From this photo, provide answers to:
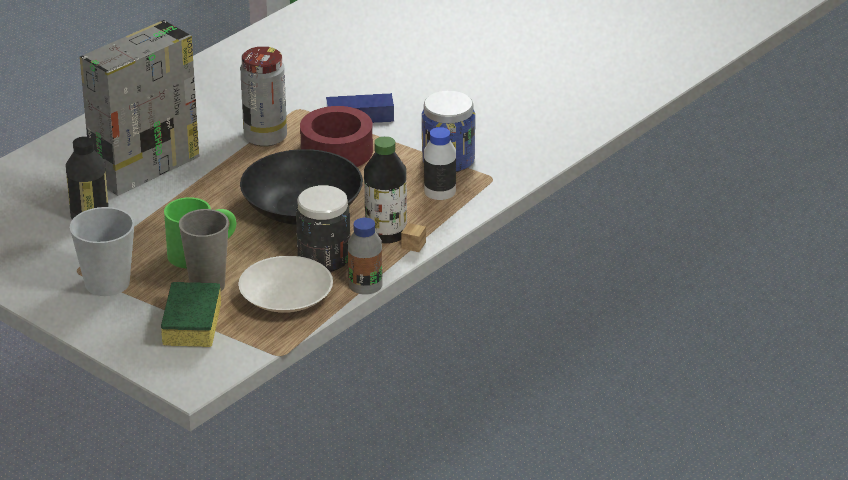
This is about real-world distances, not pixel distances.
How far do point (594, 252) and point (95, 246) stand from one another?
5.176 feet

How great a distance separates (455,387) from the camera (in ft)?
15.002

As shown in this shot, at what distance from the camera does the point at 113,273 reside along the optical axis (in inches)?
141.33

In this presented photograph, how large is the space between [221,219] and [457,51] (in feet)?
2.397

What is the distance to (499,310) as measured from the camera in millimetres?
4766

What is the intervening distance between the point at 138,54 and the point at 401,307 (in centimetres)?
116.2

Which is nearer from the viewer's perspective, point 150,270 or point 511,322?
point 150,270

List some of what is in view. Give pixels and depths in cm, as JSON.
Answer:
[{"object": "bowl", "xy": [285, 283], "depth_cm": 363.1}, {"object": "bottle", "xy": [386, 190], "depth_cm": 366.9}]

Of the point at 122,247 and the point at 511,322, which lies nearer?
the point at 122,247

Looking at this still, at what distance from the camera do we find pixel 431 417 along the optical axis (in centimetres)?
450.1

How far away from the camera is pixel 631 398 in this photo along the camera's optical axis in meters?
4.544

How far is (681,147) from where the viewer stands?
5234mm

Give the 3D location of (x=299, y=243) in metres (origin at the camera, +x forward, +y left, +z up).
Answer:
(3.650, 0.177, -0.005)

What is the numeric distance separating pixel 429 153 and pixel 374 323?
1.000 m

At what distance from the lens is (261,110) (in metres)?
3.897

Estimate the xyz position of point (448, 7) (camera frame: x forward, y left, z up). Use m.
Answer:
(4.301, -0.041, 0.390)

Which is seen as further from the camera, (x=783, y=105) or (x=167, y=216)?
(x=783, y=105)

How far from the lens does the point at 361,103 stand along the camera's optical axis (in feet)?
13.089
